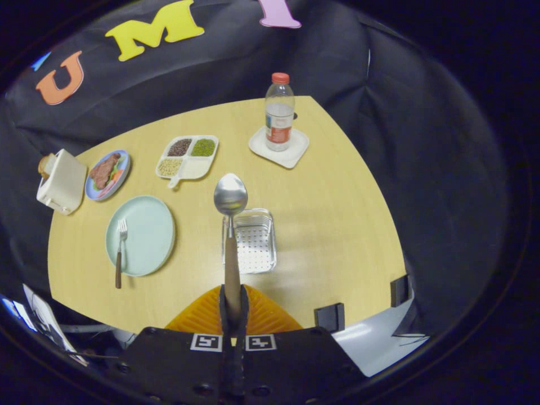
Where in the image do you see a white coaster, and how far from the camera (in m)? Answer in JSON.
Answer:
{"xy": [294, 152], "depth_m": 0.438}

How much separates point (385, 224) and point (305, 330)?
0.385 m

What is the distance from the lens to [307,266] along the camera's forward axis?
315mm

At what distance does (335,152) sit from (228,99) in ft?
1.705

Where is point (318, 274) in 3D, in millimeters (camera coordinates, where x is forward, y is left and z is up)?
(307, -96, -152)

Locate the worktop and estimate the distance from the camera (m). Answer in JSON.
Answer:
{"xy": [325, 225], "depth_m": 0.356}

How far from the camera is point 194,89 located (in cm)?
53.6

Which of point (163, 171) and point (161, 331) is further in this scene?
point (163, 171)

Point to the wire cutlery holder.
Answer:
(255, 242)

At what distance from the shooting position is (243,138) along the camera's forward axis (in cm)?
47.4

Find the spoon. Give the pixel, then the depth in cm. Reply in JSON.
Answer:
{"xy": [230, 197], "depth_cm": 19.7}

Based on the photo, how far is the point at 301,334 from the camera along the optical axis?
0.062 meters

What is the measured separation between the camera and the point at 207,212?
0.366 meters

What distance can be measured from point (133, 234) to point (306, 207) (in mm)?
401

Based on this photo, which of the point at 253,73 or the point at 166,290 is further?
the point at 253,73

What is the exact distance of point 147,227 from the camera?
338mm

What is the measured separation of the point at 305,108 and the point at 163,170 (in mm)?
529

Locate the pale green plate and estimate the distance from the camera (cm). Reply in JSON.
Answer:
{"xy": [148, 236], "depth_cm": 32.8}

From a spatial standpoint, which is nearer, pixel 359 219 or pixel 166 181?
pixel 359 219

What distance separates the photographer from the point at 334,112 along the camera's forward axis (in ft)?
2.567

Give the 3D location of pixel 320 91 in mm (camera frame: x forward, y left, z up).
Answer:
(667, -263, 586)

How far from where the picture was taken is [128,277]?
0.917 feet
